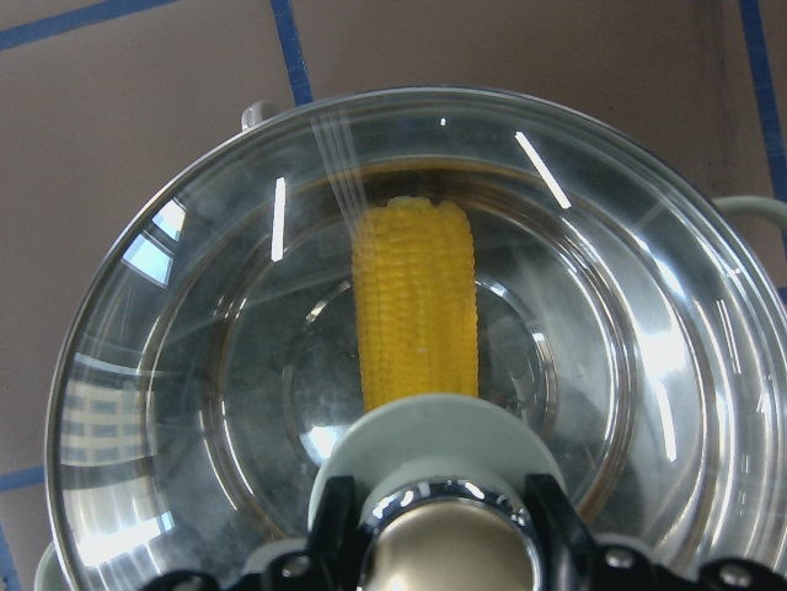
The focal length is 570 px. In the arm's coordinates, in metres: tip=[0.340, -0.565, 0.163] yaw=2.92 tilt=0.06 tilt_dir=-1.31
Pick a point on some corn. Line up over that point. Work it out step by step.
Corn: at (413, 273)
Going straight down, the gripper lands at: (439, 505)
Error right in the image ≈ -0.006 m
Error up in the image ≈ 0.064 m
Image right, in the arm's axes = (cos(yaw), sin(yaw)) = (cos(2.92), sin(2.92)) = (-0.976, 0.220)
Image up, in the arm's axes = (-sin(yaw), cos(yaw)) = (-0.220, -0.976)
Move = error right × image right + error up × image up = -0.006 × (-0.976, 0.220) + 0.064 × (-0.220, -0.976) = (-0.008, -0.064) m
Goal = tip + move = (0.340, -0.565) + (-0.008, -0.064) = (0.332, -0.629) m
Distance to move = √((-0.008)² + (-0.064)²) = 0.064 m
Lined up already (within 0.02 m)? 0.064 ≥ 0.02, so no
